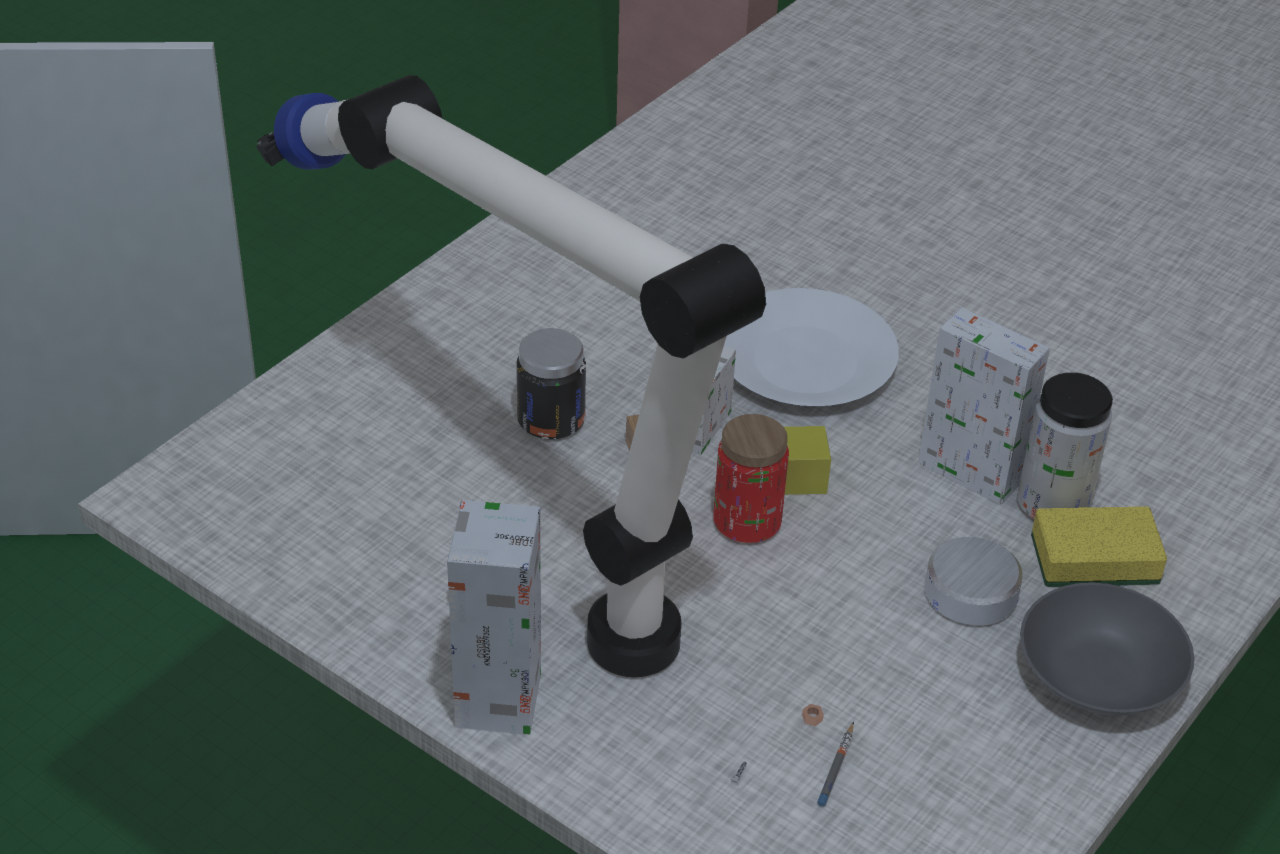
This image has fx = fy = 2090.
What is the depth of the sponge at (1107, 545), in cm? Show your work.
True size ≈ 11.5 cm
Opposite edges: (1034, 547), (1162, 545)
Size in the image = √((1162 - 1034)² + (547 - 545)²) = 128 px
Depth = focal length × true size / size in the image = 2090 × 11.5 / 128 = 187.8 cm
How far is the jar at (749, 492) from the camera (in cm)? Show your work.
True size ≈ 12.2 cm
Opposite edges: (745, 542), (756, 414)
Size in the image = √((756 - 745)² + (542 - 414)²) = 128 px
Depth = focal length × true size / size in the image = 2090 × 12.2 / 128 = 199.2 cm
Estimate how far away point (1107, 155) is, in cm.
242.8
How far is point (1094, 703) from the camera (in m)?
1.80
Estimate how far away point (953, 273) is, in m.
2.25
